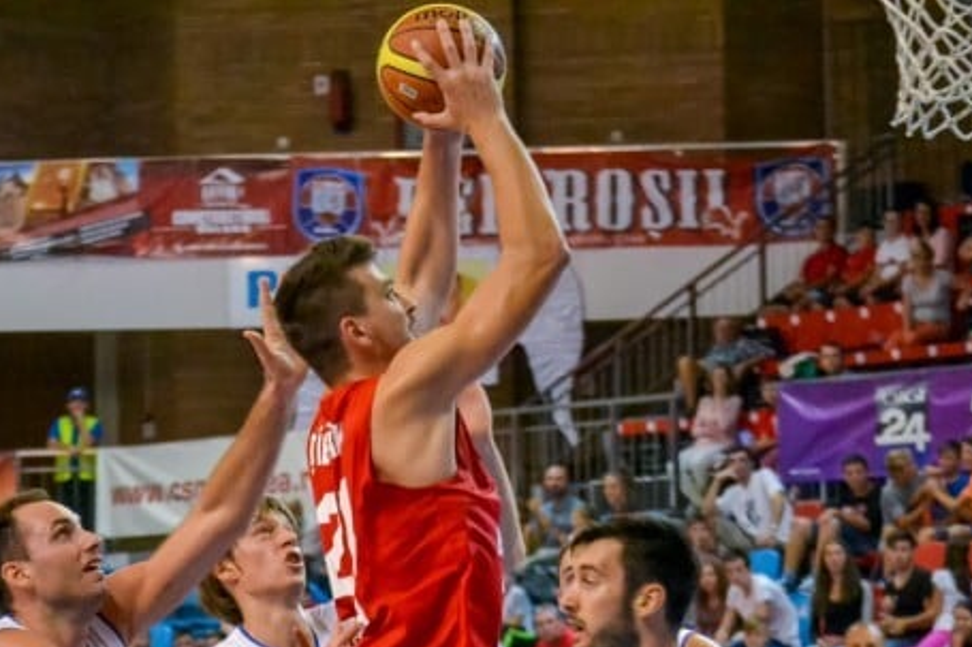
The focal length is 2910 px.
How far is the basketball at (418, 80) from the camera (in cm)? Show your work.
Edges: (375, 62), (506, 62)
Actual span ≈ 26.6 cm
Span in pixels = 506 − 375 = 131 px
Distance = focal length × actual span / span in pixels = 2910 × 26.6 / 131 = 590.9 cm
